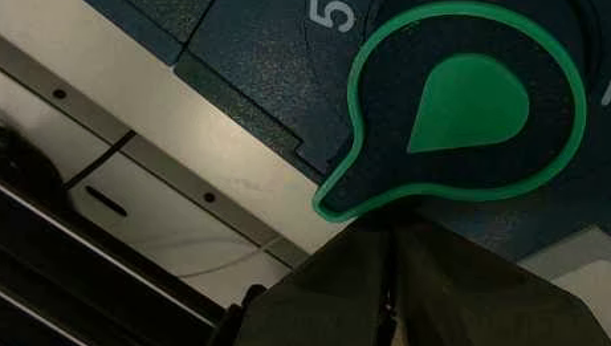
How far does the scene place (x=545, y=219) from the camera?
0.426 feet

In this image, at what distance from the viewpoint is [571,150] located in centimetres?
9.1

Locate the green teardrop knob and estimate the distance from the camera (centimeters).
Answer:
(465, 106), 9.2 centimeters

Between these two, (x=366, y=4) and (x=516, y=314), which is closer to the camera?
(x=516, y=314)

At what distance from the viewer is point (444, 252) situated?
0.104 m

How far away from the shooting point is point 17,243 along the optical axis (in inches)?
14.30

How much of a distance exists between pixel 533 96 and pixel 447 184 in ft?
0.088

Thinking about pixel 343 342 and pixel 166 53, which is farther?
pixel 166 53

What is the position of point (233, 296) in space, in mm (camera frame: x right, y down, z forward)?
(-63, 111, 529)

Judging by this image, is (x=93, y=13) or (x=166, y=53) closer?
(x=166, y=53)

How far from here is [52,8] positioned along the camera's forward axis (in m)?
0.270

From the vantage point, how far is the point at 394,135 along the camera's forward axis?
0.104 metres

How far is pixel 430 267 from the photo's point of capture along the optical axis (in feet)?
0.323

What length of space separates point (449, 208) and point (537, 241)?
23 millimetres

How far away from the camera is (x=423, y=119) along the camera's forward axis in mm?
97

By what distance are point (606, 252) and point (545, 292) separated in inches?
2.19

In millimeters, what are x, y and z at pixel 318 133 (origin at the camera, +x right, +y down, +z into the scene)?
(4, -10, 138)

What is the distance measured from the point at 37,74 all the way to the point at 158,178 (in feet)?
0.398
